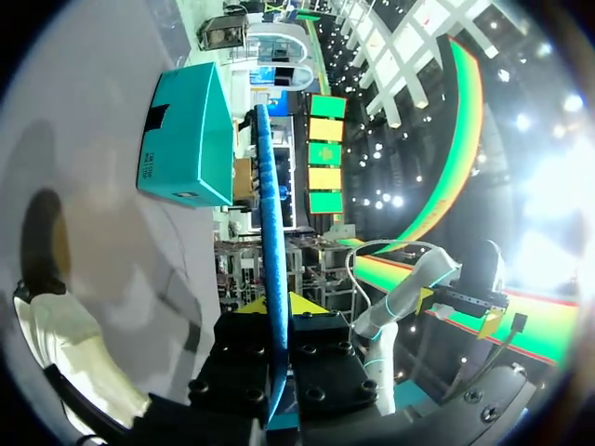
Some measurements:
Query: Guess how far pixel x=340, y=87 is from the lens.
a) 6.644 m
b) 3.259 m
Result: a) 6.644 m
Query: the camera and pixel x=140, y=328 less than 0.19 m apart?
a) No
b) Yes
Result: a) No
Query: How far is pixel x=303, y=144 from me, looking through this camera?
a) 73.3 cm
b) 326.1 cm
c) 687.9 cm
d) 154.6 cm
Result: c) 687.9 cm
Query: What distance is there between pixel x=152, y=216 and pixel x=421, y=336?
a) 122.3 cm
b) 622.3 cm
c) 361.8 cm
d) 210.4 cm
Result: b) 622.3 cm
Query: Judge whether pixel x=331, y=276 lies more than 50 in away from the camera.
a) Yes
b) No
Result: a) Yes
